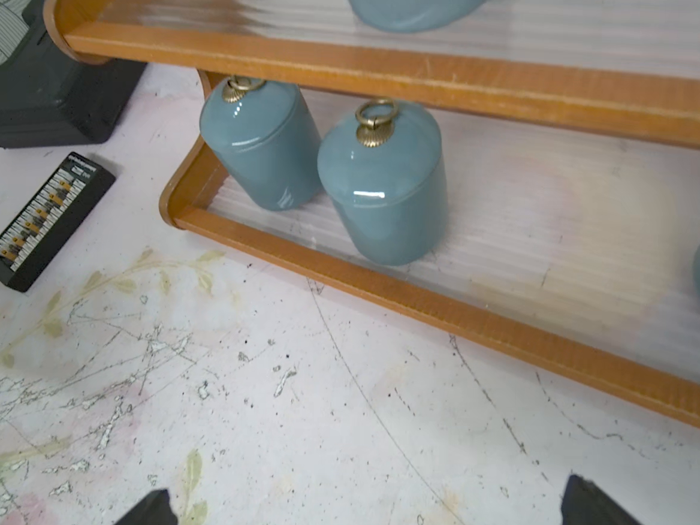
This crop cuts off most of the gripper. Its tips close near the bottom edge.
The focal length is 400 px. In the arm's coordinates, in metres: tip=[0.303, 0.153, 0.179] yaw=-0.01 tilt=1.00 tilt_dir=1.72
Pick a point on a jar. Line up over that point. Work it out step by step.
Jar: pixel (381, 153)
Going straight down, the gripper lands at: (434, 518)
Error right in the picture ≈ -0.006 m
Error up in the picture ≈ 0.161 m
Picture right, in the arm's axes = (cos(yaw), sin(yaw)) = (cos(-0.01), sin(-0.01)) = (1.000, -0.010)
Picture up, in the arm's axes = (-sin(yaw), cos(yaw)) = (0.010, 1.000)
Move = error right × picture right + error up × picture up = -0.006 × (1.000, -0.010) + 0.161 × (0.010, 1.000) = (-0.004, 0.161) m
New position = tip + move = (0.303, 0.153) + (-0.004, 0.161) = (0.299, 0.314) m
Length of the move = √((-0.004)² + 0.161²) = 0.161 m
Lined up to begin with (within 0.02 m)? 0.161 ≥ 0.02, so no
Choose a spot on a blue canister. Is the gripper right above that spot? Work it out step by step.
Blue canister: pixel (258, 128)
Going straight down, the gripper lands at: (434, 518)
Error right in the picture ≈ -0.089 m
Error up in the picture ≈ 0.209 m
Picture right, in the arm's axes = (cos(yaw), sin(yaw)) = (cos(-0.01), sin(-0.01)) = (1.000, -0.010)
Picture up, in the arm's axes = (-sin(yaw), cos(yaw)) = (0.010, 1.000)
Move = error right × picture right + error up × picture up = -0.089 × (1.000, -0.010) + 0.209 × (0.010, 1.000) = (-0.087, 0.210) m
New position = tip + move = (0.303, 0.153) + (-0.087, 0.210) = (0.216, 0.363) m
Length of the move = √((-0.087)² + 0.210²) = 0.227 m
Lined up (within 0.02 m)? 0.227 ≥ 0.02, so no
